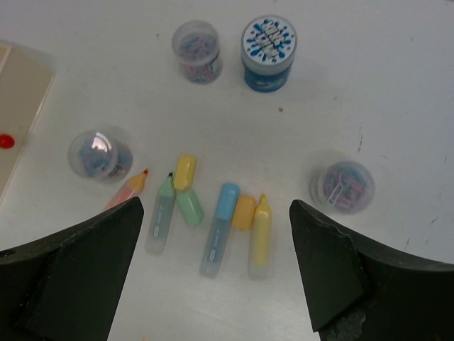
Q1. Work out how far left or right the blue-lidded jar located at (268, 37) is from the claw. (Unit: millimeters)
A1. Taken left-right from the claw, the blue-lidded jar located at (268, 37) is located 51 millimeters to the right.

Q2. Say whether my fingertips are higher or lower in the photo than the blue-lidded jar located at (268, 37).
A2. The fingertips are lower in the photo.

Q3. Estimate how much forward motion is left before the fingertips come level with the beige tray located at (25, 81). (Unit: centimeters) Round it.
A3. In the pointing direction, the distance still to close between the jaws and the beige tray located at (25, 81) is 24 centimeters.

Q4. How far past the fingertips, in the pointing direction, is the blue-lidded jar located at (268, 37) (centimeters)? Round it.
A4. Along the tool axis, the blue-lidded jar located at (268, 37) sits beyond the tool tip by 23 centimeters.

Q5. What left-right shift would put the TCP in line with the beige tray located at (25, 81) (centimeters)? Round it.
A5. Lining my fingers up with the beige tray located at (25, 81) takes a sideways move of 26 centimeters to the left.

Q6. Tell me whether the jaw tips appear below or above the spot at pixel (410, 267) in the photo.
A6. The jaw tips appear above the spot at pixel (410, 267) in the photo.

